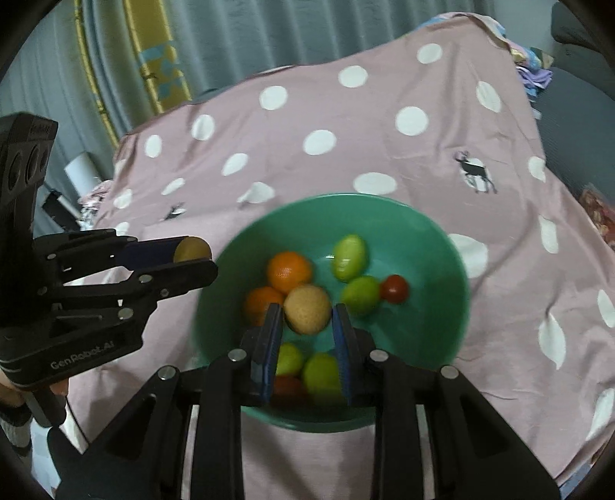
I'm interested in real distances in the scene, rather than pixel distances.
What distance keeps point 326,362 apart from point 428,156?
390 millimetres

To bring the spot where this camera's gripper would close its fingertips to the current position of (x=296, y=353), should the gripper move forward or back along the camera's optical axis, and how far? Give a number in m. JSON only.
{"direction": "forward", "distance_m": 0.050}

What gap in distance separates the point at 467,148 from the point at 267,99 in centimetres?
46.0

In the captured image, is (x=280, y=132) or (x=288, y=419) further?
(x=280, y=132)

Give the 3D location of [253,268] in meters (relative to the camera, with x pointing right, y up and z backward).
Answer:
(-0.056, -0.018, -0.234)

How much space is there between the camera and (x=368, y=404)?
2.60 inches

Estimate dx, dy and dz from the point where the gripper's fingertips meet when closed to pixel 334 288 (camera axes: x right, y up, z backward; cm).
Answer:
(2.6, -0.2, -11.0)

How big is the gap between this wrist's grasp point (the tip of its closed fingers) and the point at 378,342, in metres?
0.096

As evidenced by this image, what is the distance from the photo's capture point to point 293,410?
0.132m

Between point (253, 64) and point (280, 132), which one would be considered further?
point (253, 64)

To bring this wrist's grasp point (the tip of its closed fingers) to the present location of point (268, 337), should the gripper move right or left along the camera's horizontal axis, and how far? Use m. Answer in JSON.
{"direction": "left", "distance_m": 0.017}

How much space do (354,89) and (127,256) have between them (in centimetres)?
53.1

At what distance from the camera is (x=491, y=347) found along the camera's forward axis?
0.159 metres

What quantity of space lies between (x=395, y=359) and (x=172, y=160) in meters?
0.705

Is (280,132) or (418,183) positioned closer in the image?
(418,183)

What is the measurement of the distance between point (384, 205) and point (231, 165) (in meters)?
0.420

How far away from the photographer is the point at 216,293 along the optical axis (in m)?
0.194

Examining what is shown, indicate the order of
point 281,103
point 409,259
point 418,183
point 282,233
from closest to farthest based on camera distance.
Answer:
point 409,259
point 282,233
point 418,183
point 281,103

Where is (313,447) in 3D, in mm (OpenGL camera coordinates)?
(3, -154, -138)

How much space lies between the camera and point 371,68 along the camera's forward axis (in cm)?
41.0

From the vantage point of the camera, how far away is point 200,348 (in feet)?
0.463

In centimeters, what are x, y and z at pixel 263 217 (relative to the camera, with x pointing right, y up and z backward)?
(-4.5, 3.2, -22.7)

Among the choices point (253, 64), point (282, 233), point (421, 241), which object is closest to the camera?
point (421, 241)

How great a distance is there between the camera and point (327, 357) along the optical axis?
6.81 inches

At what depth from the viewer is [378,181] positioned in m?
0.361

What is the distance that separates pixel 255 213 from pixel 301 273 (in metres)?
0.135

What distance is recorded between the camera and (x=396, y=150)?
40.0 centimetres
